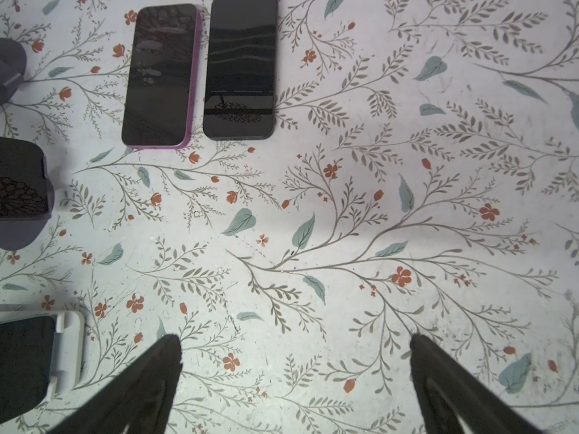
- With columns numbered from the right edge, is the column shift that would bring the pink-edged phone seen at column 159, row 100 to the centre negative or positive?
- Negative
- Nudging the black phone seen at column 241, row 59 sideways with fingers on its left side in the camera's view: toward the gripper or away from the gripper?
- Toward the gripper
